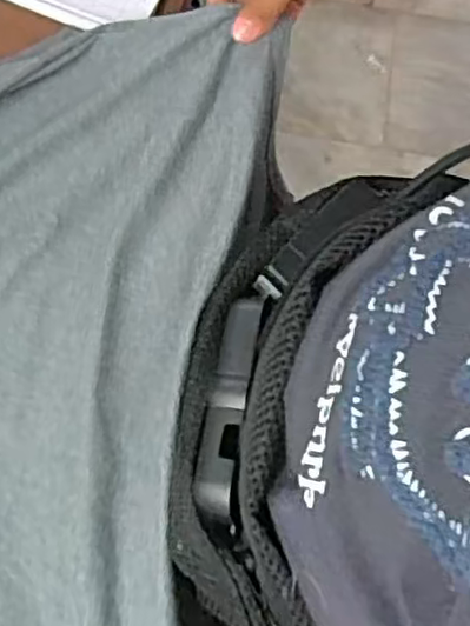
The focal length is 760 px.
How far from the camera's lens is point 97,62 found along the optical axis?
483 millimetres

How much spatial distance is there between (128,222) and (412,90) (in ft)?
3.778

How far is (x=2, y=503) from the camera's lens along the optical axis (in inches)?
17.51

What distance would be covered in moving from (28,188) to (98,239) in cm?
5.7

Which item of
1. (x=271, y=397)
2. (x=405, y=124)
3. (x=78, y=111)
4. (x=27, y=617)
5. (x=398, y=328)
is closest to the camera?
(x=398, y=328)

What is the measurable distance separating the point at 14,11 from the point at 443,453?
41.9 centimetres

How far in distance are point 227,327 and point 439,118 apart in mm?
1199

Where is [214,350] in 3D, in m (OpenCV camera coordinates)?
(-0.011, 0.017, 0.385)

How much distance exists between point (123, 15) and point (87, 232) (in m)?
0.165

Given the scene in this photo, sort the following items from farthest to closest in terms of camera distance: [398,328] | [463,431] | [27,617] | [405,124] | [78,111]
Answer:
[405,124], [78,111], [27,617], [398,328], [463,431]

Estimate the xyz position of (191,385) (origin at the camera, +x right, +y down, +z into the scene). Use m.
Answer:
(-0.022, 0.034, 0.381)

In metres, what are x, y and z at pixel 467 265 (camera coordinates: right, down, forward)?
(0.084, -0.019, 0.289)

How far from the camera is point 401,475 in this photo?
11.05 inches

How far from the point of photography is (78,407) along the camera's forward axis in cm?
44.8

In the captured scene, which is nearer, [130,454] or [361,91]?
[130,454]

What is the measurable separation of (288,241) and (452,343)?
14.1 cm

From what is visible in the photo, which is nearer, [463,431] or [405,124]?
[463,431]

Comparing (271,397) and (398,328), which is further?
(271,397)

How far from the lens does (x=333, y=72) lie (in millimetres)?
1465

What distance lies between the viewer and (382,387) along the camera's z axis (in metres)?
0.291

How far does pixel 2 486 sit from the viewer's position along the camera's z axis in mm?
447

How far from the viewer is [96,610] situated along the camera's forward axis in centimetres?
41.7

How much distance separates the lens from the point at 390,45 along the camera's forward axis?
1.485m
